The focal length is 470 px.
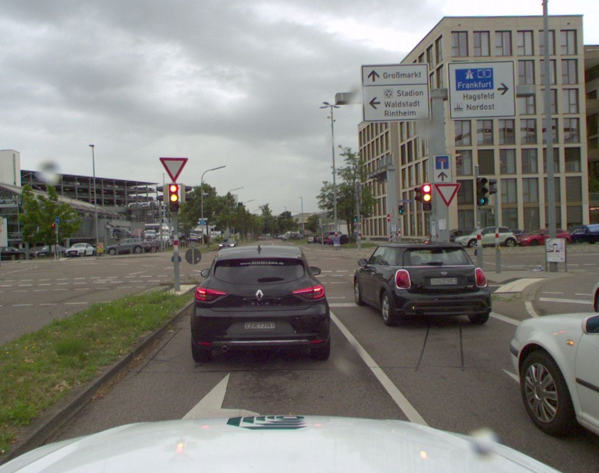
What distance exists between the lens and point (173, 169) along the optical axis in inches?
535

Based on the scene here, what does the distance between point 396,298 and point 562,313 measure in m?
4.02

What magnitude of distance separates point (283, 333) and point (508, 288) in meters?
9.49

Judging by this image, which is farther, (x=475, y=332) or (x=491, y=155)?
(x=491, y=155)

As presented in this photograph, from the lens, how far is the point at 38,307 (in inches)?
433

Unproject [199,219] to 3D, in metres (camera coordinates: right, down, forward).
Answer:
(-12.45, -2.00, 56.57)

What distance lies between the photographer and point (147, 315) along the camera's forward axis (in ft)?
26.7

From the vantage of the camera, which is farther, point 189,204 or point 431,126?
point 189,204

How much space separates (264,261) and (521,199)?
59.5 m

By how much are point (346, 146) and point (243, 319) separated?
5467 centimetres

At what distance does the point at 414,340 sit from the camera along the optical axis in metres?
6.99

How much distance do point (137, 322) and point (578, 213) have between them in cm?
6353

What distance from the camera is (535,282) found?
574 inches

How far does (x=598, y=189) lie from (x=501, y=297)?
2434 inches

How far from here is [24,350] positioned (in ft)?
18.4

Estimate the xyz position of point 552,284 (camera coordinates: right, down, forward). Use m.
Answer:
(7.01, 1.34, 13.99)

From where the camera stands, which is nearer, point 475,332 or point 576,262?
point 475,332

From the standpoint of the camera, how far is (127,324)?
7534mm

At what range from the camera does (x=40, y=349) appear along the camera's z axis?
18.7ft

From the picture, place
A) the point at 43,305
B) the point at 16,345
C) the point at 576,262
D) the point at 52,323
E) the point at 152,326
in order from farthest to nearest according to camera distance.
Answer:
the point at 576,262 → the point at 43,305 → the point at 52,323 → the point at 152,326 → the point at 16,345

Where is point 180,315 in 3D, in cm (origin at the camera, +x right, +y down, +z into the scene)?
(-234, 151, 895)

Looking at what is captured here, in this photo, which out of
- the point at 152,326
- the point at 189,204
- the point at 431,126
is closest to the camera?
the point at 152,326

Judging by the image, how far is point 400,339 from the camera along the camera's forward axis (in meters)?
7.23
